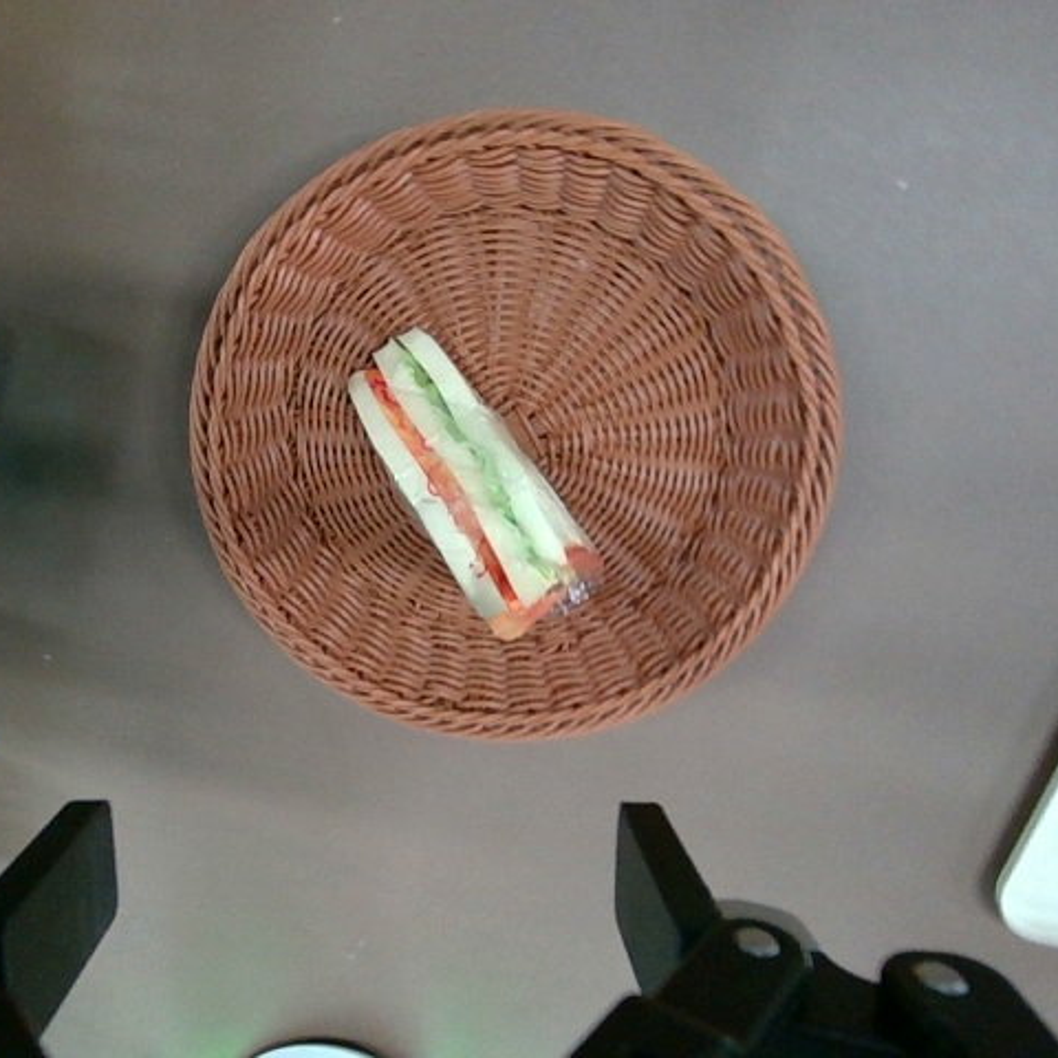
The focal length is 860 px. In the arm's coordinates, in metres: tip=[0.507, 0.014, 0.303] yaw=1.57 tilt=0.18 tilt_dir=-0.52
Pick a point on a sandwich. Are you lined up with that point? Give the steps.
Sandwich: pixel (521, 556)
Spot straight below the gripper: (446, 513)
Offset right in the image ≈ 0.031 m
Offset up in the image ≈ -0.012 m
Image right, in the arm's axes = (cos(yaw), sin(yaw)) = (cos(1.57), sin(1.57)) = (0.001, 1.000)
Image up, in the arm's axes = (-sin(yaw), cos(yaw)) = (-1.000, 0.001)
Move = offset right * image right + offset up * image up = 0.031 * (0.001, 1.000) + (-0.012) * (-1.000, 0.001) = (0.012, 0.031) m
New position = tip + move = (0.507, 0.014) + (0.012, 0.031) = (0.519, 0.045) m
Distance to move = sqrt(0.012^2 + 0.031^2) = 0.033 m
Lined up (within 0.02 m)? 0.033 >= 0.02, so no
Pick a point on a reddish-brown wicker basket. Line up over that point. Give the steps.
Reddish-brown wicker basket: pixel (613, 296)
Spot straight below the gripper: (446, 513)
Offset right in the image ≈ 0.073 m
Offset up in the image ≈ 0.081 m
Image right, in the arm's axes = (cos(yaw), sin(yaw)) = (cos(1.57), sin(1.57)) = (0.001, 1.000)
Image up, in the arm's axes = (-sin(yaw), cos(yaw)) = (-1.000, 0.001)
Move = offset right * image right + offset up * image up = 0.073 * (0.001, 1.000) + 0.081 * (-1.000, 0.001) = (-0.081, 0.073) m
New position = tip + move = (0.507, 0.014) + (-0.081, 0.073) = (0.426, 0.087) m
Distance to move = sqrt((-0.081)^2 + 0.073^2) = 0.109 m
Lined up already (within 0.02 m)? 0.109 >= 0.02, so no
